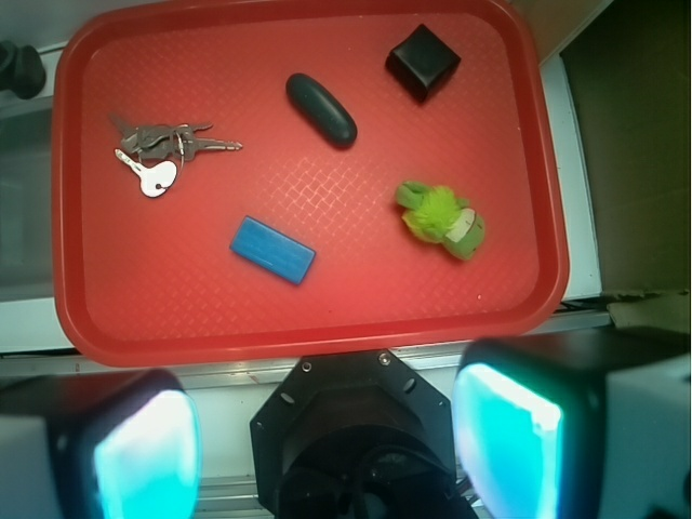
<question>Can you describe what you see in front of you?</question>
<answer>I see a red tray with a handful of small items spread out on it: a bunch of keys, a dark rounded object, a black block, a blue block and a fuzzy green toy-like item. My gripper is at the bottom of the view, with bright blue-green light showing on both sides.</answer>
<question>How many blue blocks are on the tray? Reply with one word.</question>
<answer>One</answer>
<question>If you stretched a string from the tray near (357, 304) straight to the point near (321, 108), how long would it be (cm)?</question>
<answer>About 16.3 cm.</answer>
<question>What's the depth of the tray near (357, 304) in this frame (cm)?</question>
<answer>About 29.4 cm.</answer>
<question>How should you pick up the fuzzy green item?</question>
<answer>Gently, with a light squeeze.</answer>
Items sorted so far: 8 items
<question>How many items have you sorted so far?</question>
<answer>8 items</answer>
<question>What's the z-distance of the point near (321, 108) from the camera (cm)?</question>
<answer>About 28.9 cm.</answer>
